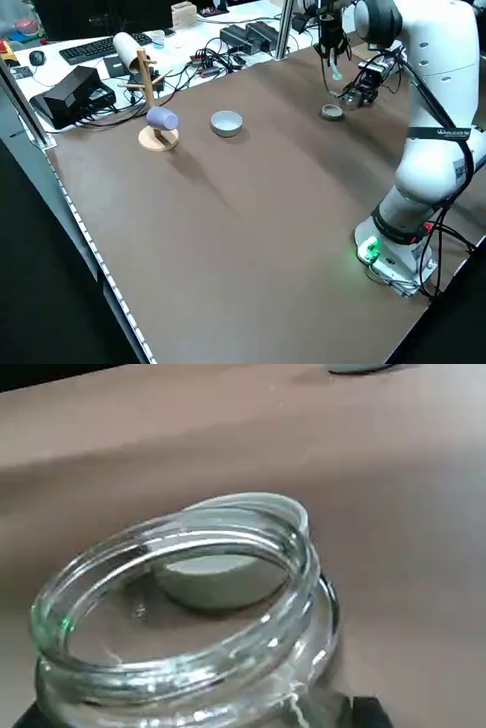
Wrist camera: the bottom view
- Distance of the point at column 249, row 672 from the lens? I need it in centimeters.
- About 13.1 centimeters.
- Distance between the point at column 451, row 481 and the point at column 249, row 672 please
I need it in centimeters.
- About 21.7 centimeters, straight-line.
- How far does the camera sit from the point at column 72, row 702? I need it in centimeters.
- Around 13.1 centimeters.
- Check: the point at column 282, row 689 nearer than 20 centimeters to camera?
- Yes.
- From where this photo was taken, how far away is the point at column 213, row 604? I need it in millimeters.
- It's 222 millimeters away.
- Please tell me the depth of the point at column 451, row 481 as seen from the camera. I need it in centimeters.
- Roughly 29.3 centimeters from the viewpoint.
